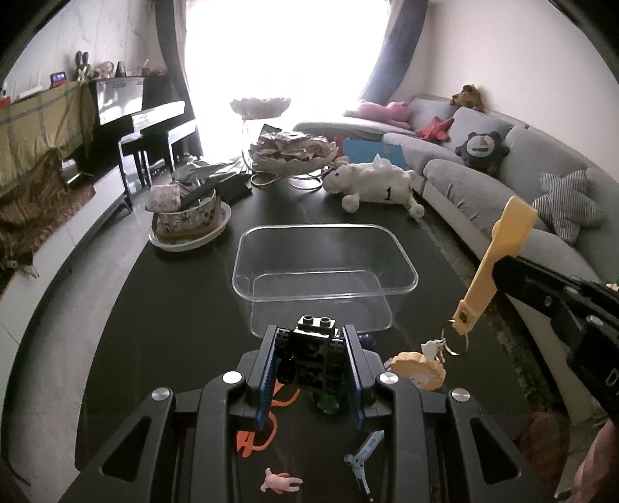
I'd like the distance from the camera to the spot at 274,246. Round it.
Depth: 16 inches.
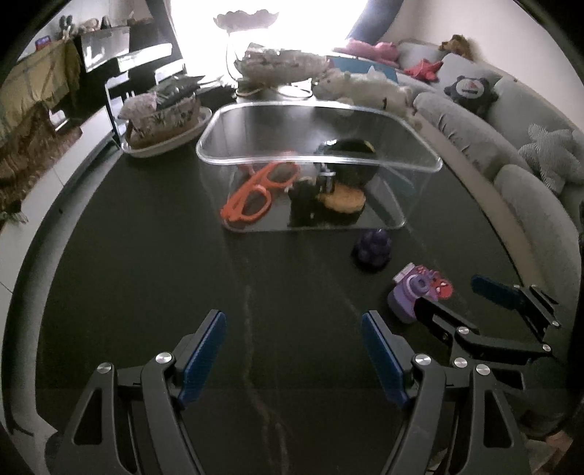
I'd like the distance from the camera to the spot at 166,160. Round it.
Depth: 13 inches.
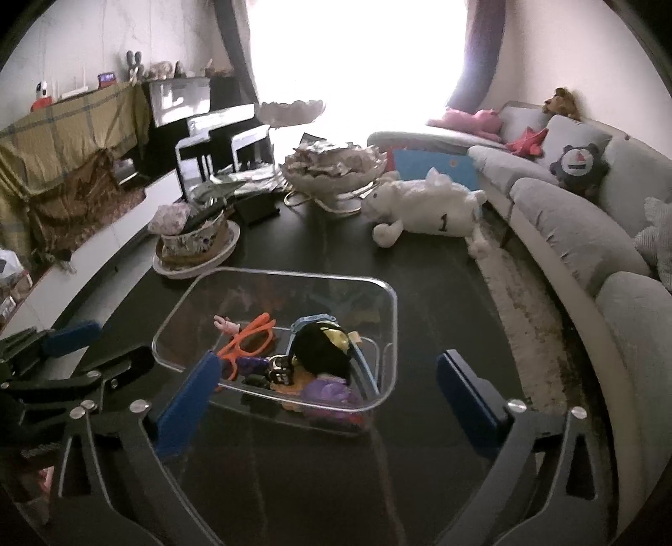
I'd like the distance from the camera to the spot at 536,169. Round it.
Depth: 40 inches.
